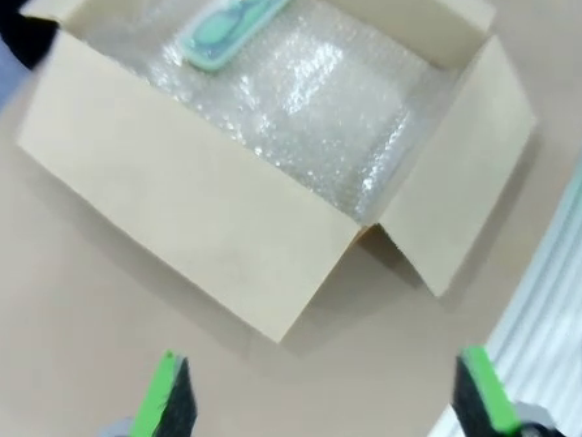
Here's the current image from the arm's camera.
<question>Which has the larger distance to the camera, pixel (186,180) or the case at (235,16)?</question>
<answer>the case at (235,16)</answer>
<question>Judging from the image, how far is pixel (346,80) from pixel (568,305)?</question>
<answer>473 millimeters</answer>
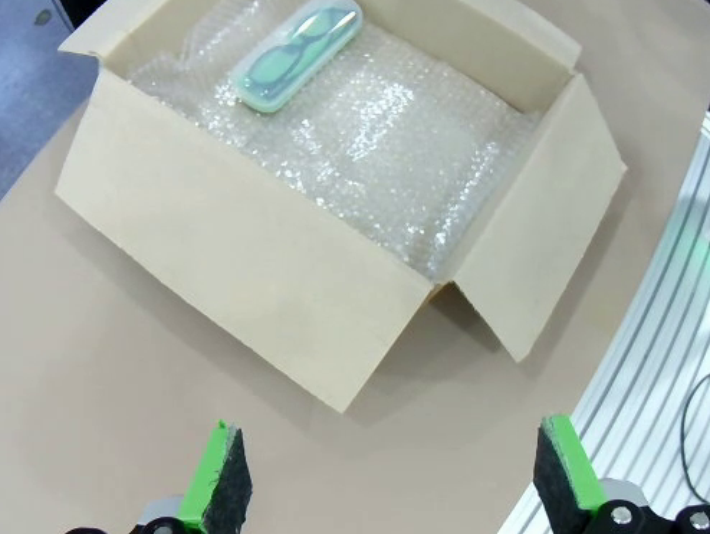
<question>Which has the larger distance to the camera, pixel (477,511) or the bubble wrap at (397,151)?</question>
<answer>the bubble wrap at (397,151)</answer>
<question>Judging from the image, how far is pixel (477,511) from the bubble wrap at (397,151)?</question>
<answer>347 millimeters</answer>
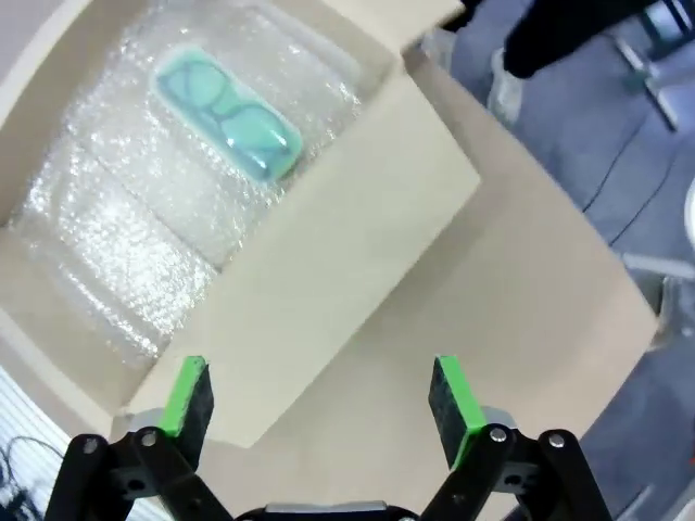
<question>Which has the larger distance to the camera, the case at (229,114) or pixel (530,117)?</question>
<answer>pixel (530,117)</answer>
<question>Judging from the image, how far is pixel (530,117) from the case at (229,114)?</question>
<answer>1247 millimeters</answer>
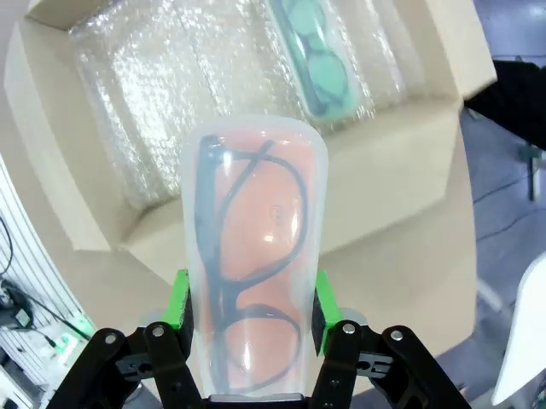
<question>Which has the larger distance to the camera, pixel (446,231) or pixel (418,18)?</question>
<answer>pixel (446,231)</answer>
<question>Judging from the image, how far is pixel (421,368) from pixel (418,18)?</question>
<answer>306 millimeters</answer>
